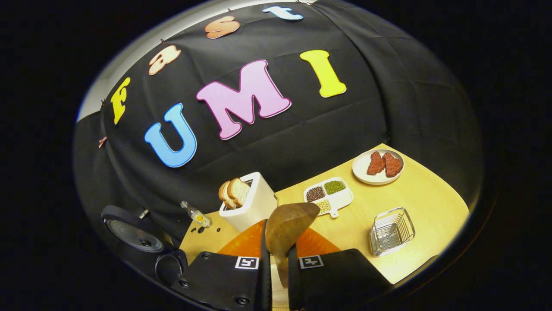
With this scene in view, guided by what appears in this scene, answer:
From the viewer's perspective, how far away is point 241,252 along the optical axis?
0.231 feet

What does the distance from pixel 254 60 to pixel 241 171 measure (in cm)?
59.2

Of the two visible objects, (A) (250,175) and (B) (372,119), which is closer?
(A) (250,175)

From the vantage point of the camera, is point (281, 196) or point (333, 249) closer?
point (333, 249)

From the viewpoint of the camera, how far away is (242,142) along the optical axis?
583mm

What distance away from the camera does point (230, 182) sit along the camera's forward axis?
15.08 inches

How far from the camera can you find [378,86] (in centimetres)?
56.4

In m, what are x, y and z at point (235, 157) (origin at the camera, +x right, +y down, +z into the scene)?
(-0.186, -0.007, 0.601)

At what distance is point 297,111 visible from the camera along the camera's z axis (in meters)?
0.57

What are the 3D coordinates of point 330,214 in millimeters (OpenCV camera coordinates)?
(161, 190, 358)

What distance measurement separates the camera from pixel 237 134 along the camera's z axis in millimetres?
565

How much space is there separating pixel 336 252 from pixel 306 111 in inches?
24.16

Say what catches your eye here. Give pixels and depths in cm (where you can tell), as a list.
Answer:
- white toaster (252, 203): 35.5 cm
- wooden spoon (287, 225): 7.7 cm
- small bottle (196, 214): 50.0 cm
- chopstick holder (392, 231)
- table (431, 203)

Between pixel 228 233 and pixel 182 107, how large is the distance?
653 millimetres

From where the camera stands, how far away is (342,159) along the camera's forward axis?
697mm

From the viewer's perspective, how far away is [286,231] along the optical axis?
3.07 inches

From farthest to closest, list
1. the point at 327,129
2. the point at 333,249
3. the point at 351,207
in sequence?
the point at 327,129 → the point at 351,207 → the point at 333,249

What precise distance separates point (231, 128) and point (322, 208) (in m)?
0.49
